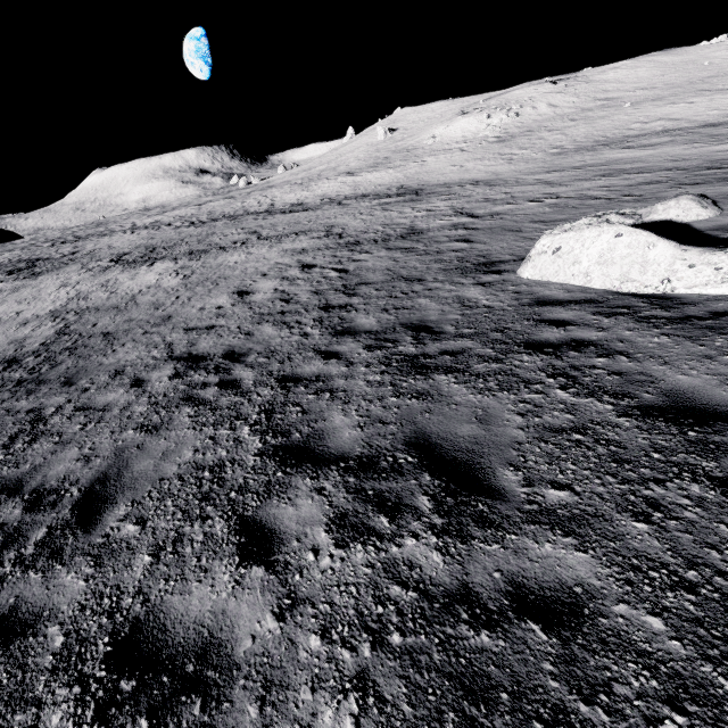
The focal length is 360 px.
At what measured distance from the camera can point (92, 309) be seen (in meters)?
15.2

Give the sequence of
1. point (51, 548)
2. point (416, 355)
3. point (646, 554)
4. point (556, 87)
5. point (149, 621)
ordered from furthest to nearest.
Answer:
point (556, 87)
point (416, 355)
point (51, 548)
point (149, 621)
point (646, 554)

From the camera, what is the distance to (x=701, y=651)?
1987mm

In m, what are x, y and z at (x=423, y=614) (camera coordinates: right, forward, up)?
(0.40, 2.44, -1.68)

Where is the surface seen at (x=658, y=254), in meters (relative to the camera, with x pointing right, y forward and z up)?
(5.59, 6.91, 2.09)

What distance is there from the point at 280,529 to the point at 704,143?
35.1 metres

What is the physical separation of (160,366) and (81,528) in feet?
16.3

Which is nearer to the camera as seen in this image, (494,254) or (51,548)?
(51,548)

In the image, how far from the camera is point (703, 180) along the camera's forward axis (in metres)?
15.7

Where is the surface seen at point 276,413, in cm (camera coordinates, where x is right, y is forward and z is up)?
(-127, 530, -72)

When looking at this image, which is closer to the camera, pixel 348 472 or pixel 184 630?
pixel 184 630

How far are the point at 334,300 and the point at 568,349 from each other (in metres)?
6.52

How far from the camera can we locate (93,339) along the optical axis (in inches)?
453

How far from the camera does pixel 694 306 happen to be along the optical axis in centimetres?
594

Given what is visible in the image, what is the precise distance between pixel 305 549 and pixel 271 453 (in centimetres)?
157

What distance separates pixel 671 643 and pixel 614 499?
107 centimetres

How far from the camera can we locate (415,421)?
4465 mm

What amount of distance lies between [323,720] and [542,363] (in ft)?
15.2

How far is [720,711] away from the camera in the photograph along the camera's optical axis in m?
1.77

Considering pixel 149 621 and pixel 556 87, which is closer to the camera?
pixel 149 621

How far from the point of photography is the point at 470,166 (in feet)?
119

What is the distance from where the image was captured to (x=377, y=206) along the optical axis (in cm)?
2680

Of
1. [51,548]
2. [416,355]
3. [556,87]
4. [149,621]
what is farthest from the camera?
[556,87]
